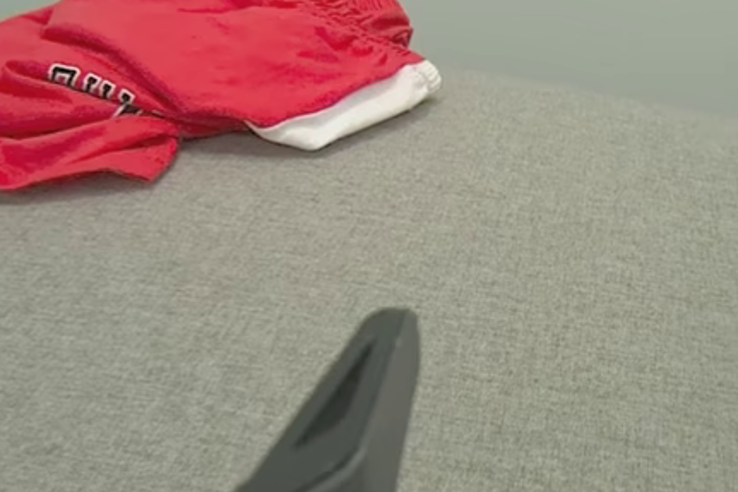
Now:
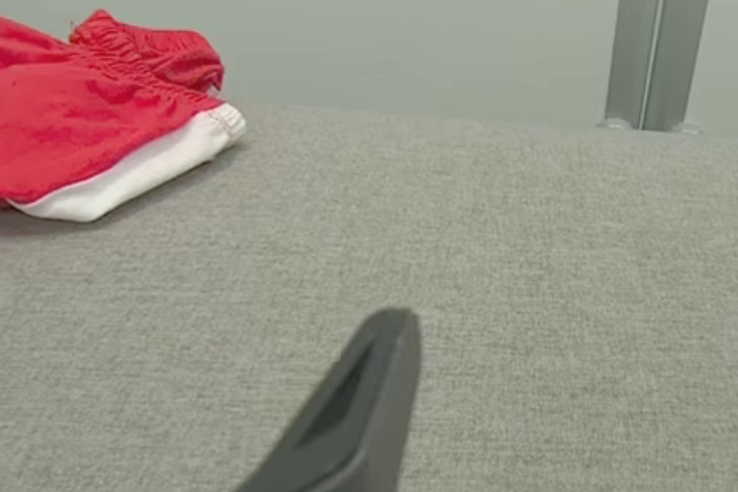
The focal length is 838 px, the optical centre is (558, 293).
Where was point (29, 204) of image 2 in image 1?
[266, 129]
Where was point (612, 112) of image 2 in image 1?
out of view
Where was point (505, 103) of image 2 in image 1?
[643, 91]
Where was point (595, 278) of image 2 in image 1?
out of view
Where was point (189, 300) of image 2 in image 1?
[401, 227]
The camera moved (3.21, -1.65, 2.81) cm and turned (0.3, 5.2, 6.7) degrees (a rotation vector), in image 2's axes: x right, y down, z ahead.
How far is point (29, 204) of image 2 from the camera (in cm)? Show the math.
Same point in image 1: (266, 129)
Lens distortion: small
With the camera's turn undone = (266, 129) rotated by (-0.3, -5.2, -6.7) degrees = (160, 168)
Shift in x = 160 - 29 = 131 px
Pixels from centre = 160 - 558 = -398 px
Depth = (focal length * move right - pixels from centre * move ahead) / shift = (838 * 3.21 - (-398) * 2.81) / 131 = (2689.98 - (-1118.38)) / 131 = 3808.36 / 131 = 29.1 cm
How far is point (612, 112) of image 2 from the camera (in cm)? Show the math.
Same point in image 1: out of view, so can't triangulate
Depth by eye ≈ 74.0 cm
